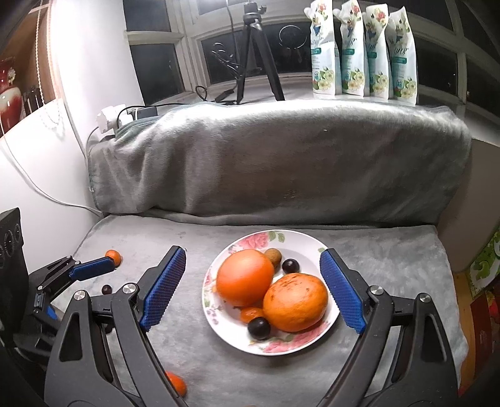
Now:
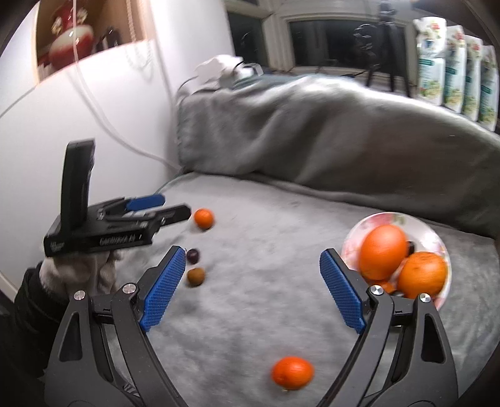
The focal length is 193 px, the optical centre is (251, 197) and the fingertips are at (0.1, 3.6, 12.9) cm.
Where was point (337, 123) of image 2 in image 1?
[194, 153]
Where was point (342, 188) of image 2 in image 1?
[225, 211]
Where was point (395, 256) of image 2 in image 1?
[251, 283]
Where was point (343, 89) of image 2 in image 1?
[192, 118]
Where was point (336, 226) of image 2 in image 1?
[213, 252]
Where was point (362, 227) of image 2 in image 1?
[228, 252]
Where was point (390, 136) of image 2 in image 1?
[245, 154]
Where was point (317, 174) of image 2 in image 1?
[195, 203]
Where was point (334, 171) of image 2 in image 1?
[207, 198]
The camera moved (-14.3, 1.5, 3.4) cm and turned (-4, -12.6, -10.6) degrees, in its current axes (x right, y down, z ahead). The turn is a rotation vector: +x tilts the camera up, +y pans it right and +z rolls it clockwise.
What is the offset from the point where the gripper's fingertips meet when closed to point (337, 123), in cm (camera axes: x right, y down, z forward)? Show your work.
In image 1: (194, 153)
Lens distortion: too large to triangulate
Depth ≈ 26.3 cm
Right of the camera ≈ 13.3 cm
Down from the camera ≈ -11.5 cm
From the fingertips = (right, down, depth) - fingertips = (13.3, -11.5, 26.3) - (0.1, 3.6, 12.9) = (13.2, -15.1, 13.4) cm
Between the fingers? no
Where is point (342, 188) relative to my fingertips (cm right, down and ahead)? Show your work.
In image 1: (225, 211)
Lens distortion: too large to triangulate
Depth ≈ 32.9 cm
Right of the camera ≈ 16.8 cm
Down from the camera ≈ -1.6 cm
From the fingertips = (right, down, depth) - fingertips = (16.8, -1.6, 32.9) - (0.1, 3.6, 12.9) = (16.7, -5.2, 20.0) cm
Between the fingers? no
